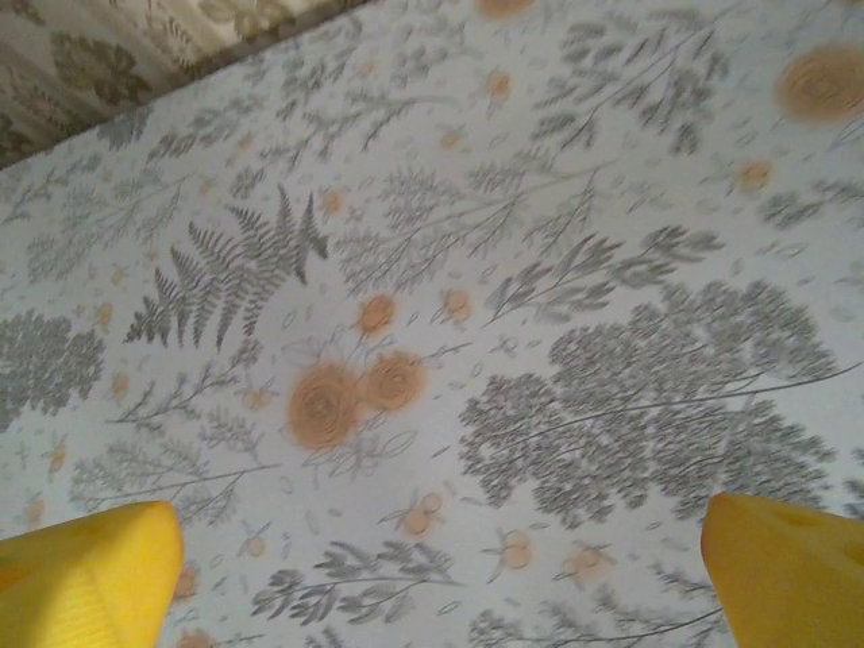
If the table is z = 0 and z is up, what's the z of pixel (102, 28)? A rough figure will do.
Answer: Its height is 47 mm.
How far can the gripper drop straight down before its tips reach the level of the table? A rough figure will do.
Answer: I'd estimate 145 mm.
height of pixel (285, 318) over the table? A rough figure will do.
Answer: Its height is 0 mm.
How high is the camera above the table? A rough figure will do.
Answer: The camera is at 239 mm.
